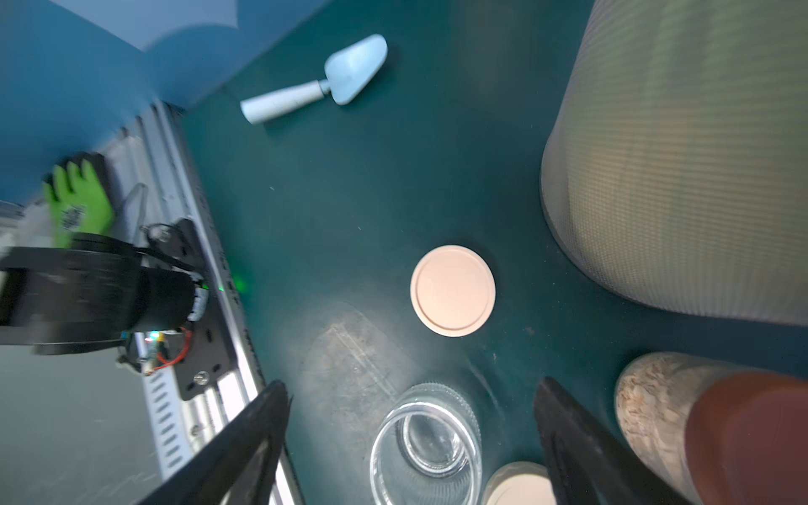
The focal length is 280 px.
my fingertips and the beige lid near (x=452, y=290), less than 0.08m apart? -> no
